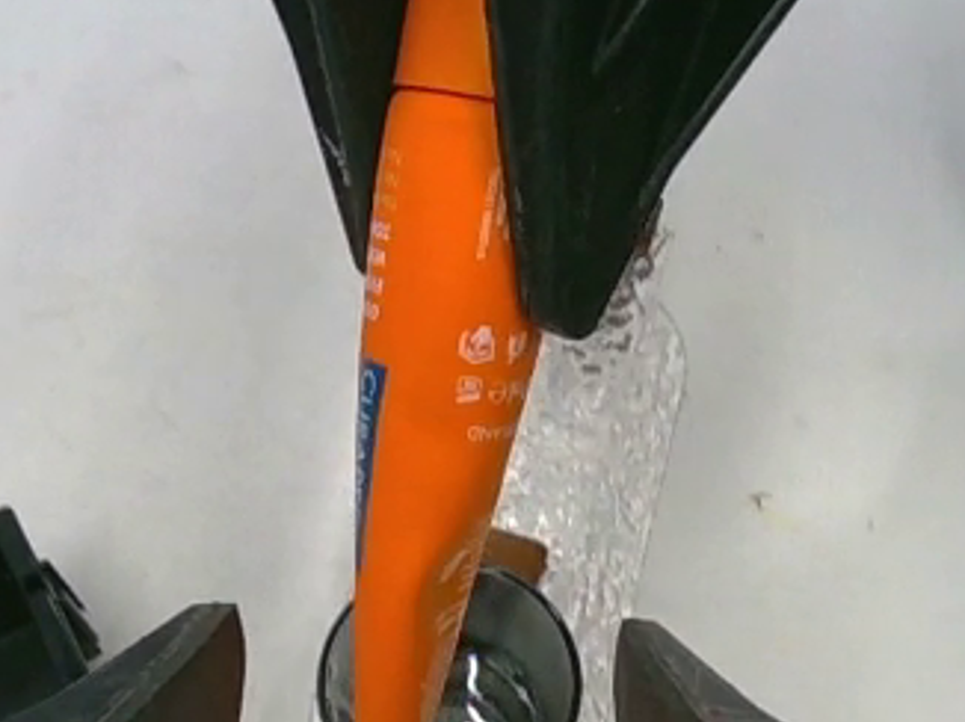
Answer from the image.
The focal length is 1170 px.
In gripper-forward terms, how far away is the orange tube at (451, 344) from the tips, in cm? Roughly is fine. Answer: 4 centimeters
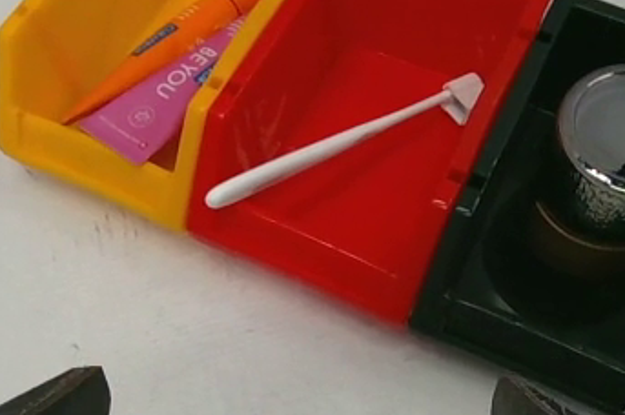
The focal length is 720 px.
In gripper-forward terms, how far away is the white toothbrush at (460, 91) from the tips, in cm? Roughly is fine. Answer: 27 centimeters
